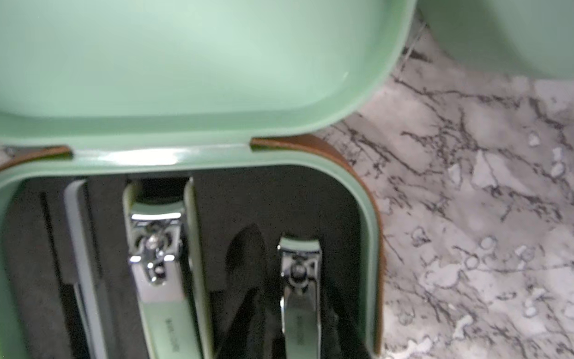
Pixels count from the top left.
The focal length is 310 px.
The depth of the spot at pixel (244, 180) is 3.4 inches.
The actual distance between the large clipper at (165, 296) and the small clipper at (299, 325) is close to 1.6 inches.
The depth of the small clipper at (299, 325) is 4.1 inches.
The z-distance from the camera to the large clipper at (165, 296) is 3.7 inches.
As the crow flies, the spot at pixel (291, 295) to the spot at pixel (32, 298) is 2.9 inches.
